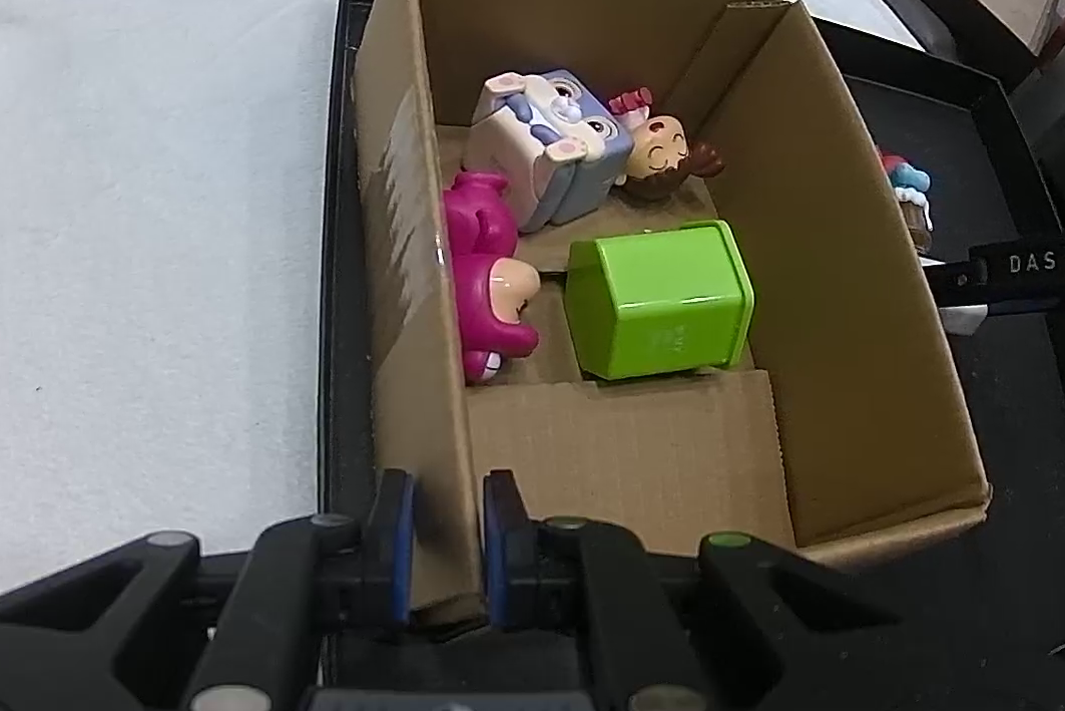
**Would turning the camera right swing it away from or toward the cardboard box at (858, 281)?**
toward

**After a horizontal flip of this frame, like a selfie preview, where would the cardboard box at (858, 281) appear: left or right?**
left

